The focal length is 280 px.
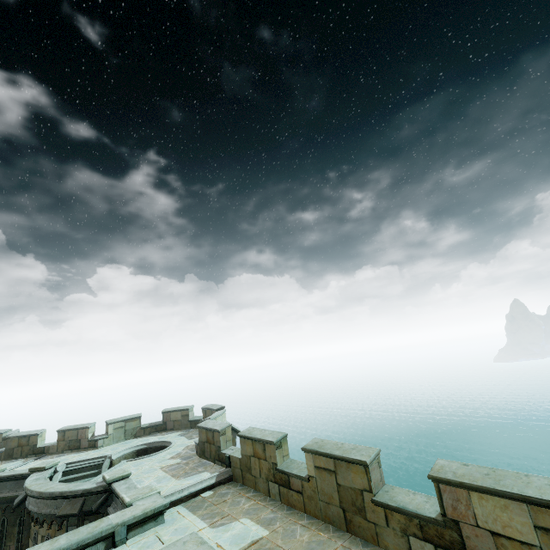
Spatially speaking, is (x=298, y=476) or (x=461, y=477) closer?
(x=461, y=477)

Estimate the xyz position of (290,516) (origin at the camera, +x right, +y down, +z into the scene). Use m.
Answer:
(0.45, 7.19, 8.17)

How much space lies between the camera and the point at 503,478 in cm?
509

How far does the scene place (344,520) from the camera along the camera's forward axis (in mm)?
7211

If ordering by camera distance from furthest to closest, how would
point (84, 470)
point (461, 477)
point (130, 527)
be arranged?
point (84, 470)
point (130, 527)
point (461, 477)

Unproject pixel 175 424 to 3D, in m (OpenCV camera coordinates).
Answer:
(-7.40, 11.19, 20.52)

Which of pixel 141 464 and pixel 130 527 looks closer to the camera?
pixel 130 527

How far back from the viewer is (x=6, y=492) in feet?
47.3

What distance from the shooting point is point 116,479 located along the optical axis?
37.4ft

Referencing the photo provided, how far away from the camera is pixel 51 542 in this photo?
7.47 m

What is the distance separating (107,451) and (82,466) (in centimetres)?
181

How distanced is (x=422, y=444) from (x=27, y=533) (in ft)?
293

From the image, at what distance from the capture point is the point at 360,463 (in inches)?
273

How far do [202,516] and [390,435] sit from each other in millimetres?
88132

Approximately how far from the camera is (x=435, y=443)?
2955 inches

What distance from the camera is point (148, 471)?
12.6m

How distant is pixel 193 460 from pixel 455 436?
88073mm

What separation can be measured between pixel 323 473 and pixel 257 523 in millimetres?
2495

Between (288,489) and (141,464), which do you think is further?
(141,464)

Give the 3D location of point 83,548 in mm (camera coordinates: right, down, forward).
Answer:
(-5193, 7434, 7469)

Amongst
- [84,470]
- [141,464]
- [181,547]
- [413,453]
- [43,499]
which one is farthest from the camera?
[413,453]

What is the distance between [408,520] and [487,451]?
87568 millimetres

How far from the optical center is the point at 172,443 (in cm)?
1680
